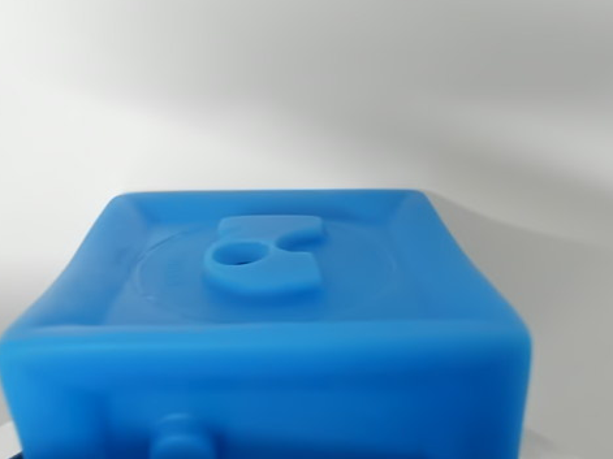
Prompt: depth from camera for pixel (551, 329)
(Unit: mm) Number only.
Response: 124

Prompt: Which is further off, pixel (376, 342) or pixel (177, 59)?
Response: pixel (177, 59)

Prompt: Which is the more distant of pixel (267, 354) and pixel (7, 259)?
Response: pixel (7, 259)

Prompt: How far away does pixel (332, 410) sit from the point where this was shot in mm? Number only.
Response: 72

